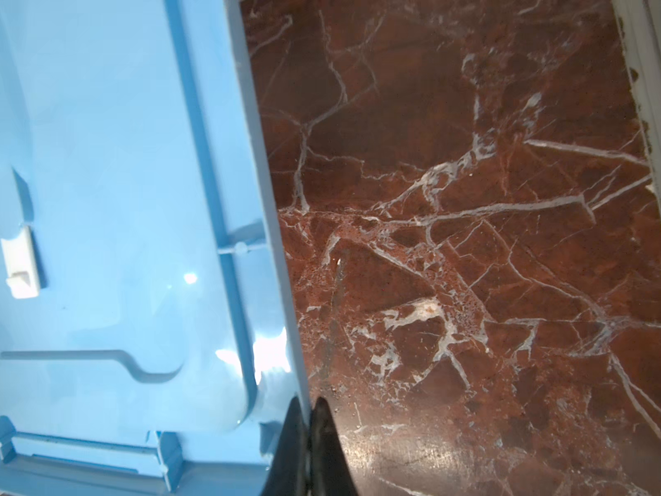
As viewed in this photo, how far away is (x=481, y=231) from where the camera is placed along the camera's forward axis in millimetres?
253

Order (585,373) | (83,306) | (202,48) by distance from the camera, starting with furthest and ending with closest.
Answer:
(585,373) > (83,306) > (202,48)

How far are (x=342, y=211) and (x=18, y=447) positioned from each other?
261mm

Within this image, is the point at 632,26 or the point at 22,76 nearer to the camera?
the point at 22,76

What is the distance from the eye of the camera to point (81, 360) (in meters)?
0.114

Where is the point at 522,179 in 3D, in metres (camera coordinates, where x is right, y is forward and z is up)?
(0.158, 0.250, 0.053)

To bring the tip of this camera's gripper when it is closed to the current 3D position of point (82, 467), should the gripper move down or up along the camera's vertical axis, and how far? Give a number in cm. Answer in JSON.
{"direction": "down", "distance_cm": 4.8}

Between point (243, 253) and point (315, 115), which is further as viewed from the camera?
point (315, 115)

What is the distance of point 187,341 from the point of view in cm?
9.9

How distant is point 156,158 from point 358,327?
0.217m

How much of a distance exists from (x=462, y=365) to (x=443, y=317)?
0.132 ft

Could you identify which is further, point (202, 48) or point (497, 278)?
point (497, 278)

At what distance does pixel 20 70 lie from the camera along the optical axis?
0.096m

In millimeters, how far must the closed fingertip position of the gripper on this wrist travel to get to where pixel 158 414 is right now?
62

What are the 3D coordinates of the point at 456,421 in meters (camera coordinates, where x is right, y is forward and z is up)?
(0.106, 0.250, -0.139)

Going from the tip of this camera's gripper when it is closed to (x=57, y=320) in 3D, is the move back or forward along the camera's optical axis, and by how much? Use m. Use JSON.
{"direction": "forward", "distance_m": 0.023}

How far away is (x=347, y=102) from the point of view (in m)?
0.274

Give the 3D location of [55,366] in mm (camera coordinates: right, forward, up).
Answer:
(-130, 119, -52)

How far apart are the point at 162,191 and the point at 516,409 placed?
295 millimetres

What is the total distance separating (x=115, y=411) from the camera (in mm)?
113

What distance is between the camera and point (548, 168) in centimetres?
24.8

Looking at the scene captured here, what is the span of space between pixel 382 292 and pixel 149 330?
0.648 ft

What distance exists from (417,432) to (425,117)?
0.263 metres

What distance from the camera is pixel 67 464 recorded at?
0.125m

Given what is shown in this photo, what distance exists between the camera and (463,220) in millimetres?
255

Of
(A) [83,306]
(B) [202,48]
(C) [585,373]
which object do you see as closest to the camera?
(B) [202,48]

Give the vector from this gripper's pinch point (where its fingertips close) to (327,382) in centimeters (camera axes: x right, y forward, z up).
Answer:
(0.6, 17.3, -6.9)
